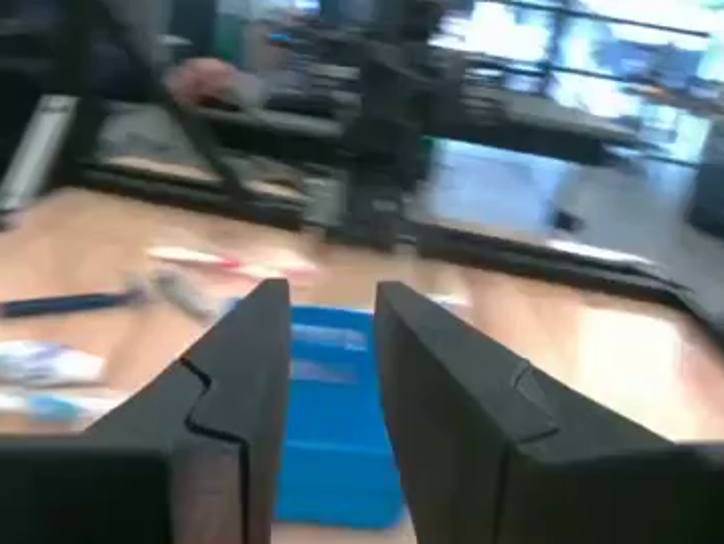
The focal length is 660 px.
Seen from the camera, the blue basket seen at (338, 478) lies at a depth of 313 mm.
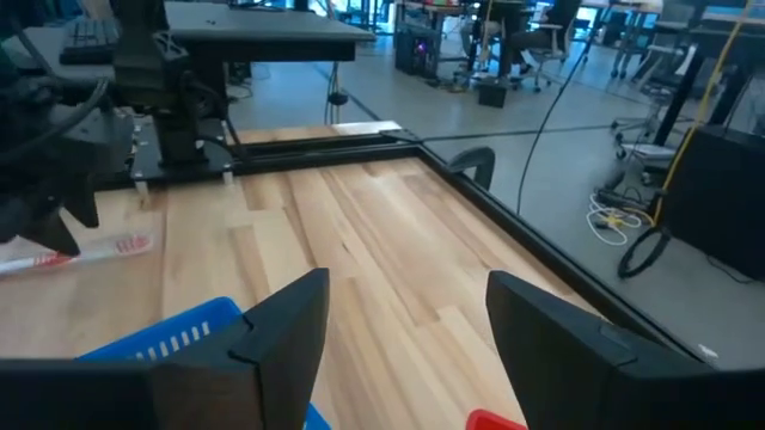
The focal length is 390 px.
Seen from the camera, the blue basket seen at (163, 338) lies at a depth of 254 mm.
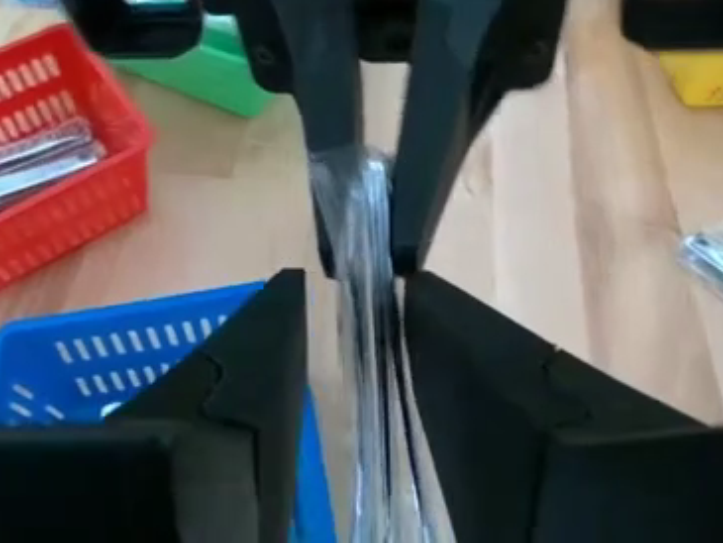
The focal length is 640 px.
Seen from the camera, the blue slotted plastic basket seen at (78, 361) lies at a depth of 254 mm.
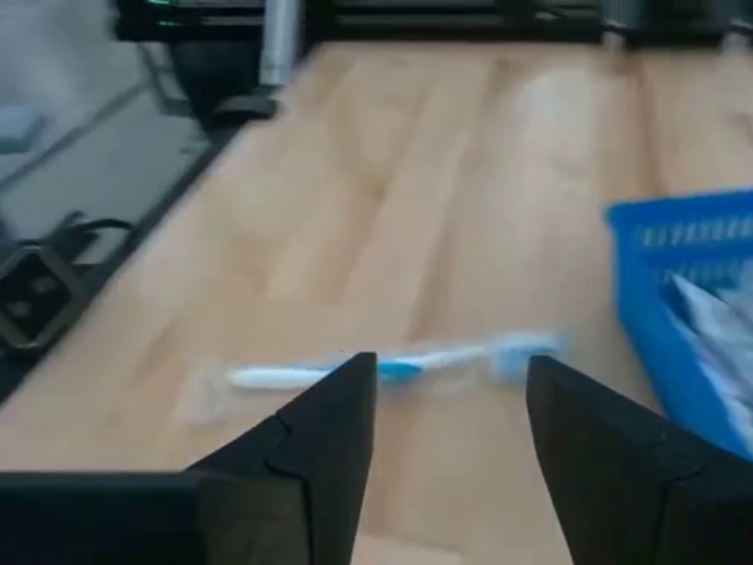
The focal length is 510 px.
Seen from the camera, the blue basket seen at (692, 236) lies at a depth of 247 mm.
